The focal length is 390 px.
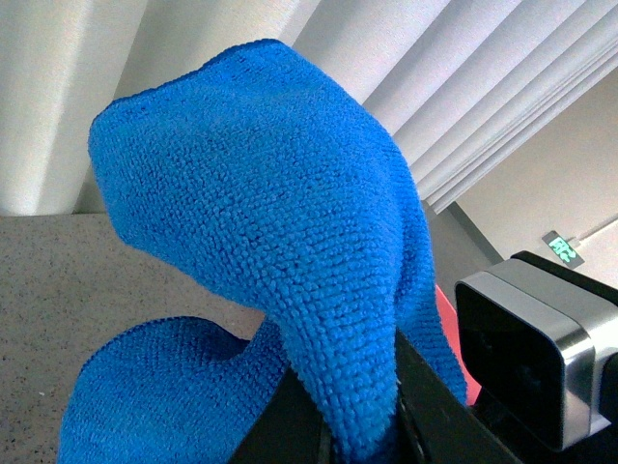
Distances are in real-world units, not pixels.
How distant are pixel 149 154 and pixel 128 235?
0.84 inches

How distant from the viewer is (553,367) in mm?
115

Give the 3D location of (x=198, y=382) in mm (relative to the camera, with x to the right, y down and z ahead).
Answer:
(-30, 39, 103)

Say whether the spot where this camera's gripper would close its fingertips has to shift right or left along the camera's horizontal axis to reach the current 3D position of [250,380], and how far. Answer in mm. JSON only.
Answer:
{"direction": "left", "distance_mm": 24}

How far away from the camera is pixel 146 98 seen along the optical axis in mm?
114

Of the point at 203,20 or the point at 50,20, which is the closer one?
the point at 50,20

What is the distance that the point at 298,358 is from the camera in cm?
6.7

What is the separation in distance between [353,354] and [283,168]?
0.044 metres

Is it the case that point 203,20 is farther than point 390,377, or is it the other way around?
point 203,20

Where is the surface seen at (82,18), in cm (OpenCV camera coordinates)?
(-15.5, -15.0, 26.1)

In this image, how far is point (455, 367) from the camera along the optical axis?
103mm

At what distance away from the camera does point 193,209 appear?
8.5 centimetres

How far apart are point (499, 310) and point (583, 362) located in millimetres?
26

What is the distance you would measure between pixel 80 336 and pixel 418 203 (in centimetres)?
35.8

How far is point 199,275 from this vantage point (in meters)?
0.083

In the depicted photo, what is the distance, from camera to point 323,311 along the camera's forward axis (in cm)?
6.8

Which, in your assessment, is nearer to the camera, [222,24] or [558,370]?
[558,370]

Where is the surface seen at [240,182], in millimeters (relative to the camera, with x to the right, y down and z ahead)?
(-15, -12, 86)

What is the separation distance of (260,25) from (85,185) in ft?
0.828

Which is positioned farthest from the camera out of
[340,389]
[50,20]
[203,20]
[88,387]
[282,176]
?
[203,20]

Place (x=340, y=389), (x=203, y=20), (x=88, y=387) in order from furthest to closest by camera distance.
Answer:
(x=203, y=20), (x=88, y=387), (x=340, y=389)

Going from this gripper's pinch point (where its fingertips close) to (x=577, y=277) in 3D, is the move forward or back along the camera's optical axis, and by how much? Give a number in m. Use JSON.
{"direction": "forward", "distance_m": 0.029}

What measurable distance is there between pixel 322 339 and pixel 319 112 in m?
0.065

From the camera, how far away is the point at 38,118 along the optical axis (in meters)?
0.318

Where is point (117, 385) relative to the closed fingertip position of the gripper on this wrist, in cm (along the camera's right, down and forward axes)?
(-6.2, 2.0, 0.5)

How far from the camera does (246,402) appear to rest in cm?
9.5

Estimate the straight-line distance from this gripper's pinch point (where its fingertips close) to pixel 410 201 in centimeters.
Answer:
4.1
